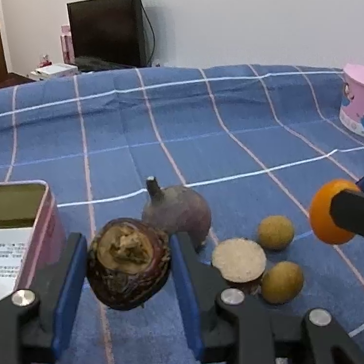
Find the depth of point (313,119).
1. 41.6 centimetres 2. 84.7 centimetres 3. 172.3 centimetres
1. 41.6 centimetres

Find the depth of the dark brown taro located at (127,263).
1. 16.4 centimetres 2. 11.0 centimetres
2. 11.0 centimetres

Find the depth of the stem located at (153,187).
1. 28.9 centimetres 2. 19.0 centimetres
2. 19.0 centimetres

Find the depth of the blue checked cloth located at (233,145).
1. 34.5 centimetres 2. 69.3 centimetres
1. 34.5 centimetres

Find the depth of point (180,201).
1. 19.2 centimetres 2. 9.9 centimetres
1. 19.2 centimetres

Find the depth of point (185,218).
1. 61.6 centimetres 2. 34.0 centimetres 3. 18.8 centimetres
3. 18.8 centimetres

